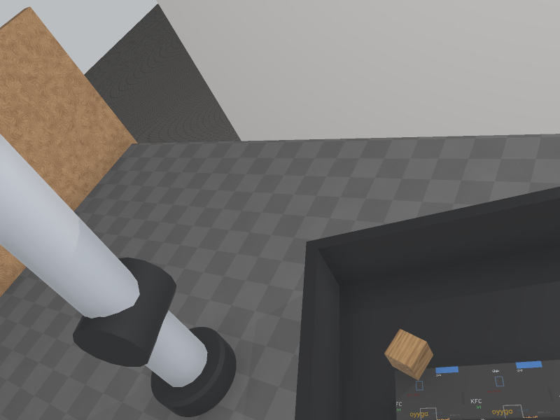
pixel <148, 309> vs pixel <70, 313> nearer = Pixel <148, 309>
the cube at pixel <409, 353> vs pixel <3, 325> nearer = The cube at pixel <409, 353>
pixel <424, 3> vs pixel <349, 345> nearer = Pixel <349, 345>
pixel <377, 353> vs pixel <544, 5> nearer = Pixel <377, 353>
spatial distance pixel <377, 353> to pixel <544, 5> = 62.8 cm
